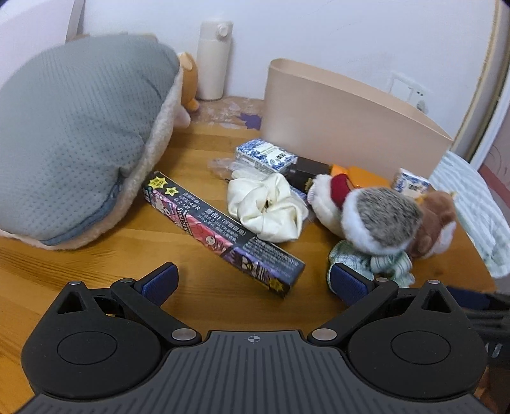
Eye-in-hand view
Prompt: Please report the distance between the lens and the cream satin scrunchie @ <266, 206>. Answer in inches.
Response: It's 7.5 in away.

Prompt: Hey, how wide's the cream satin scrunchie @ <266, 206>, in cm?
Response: Somewhere near 6.3 cm.

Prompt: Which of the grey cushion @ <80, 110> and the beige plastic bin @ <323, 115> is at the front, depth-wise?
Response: The grey cushion is closer to the camera.

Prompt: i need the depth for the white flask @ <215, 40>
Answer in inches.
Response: 14.6 in from the camera.

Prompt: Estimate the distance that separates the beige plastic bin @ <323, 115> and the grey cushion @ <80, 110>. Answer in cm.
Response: I get 25.2 cm.

